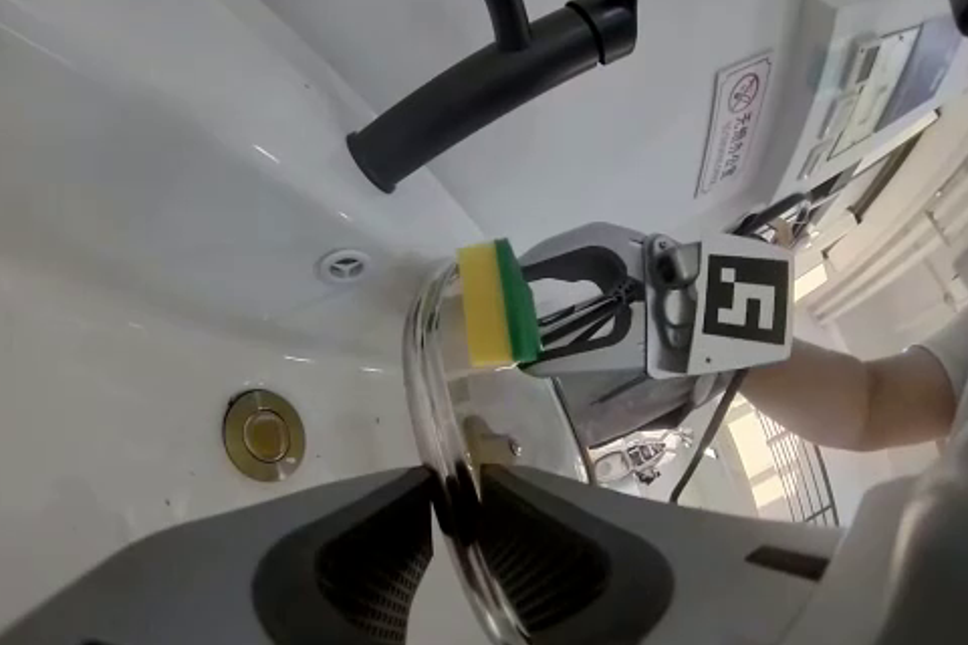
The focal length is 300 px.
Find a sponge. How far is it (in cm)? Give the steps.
Position in the image: (503, 335)
Edges: (491, 243), (506, 363)
Size in pixels = √((506 - 491)² + (363 - 243)²) = 121 px
Real size ≈ 7.1 cm
Distance = focal length × real size / size in pixels = 300 × 7.1 / 121 = 17.6 cm
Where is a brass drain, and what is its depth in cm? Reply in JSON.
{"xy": [261, 426], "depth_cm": 17.2}
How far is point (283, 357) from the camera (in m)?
0.204
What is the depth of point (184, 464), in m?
0.122
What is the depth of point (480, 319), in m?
0.172
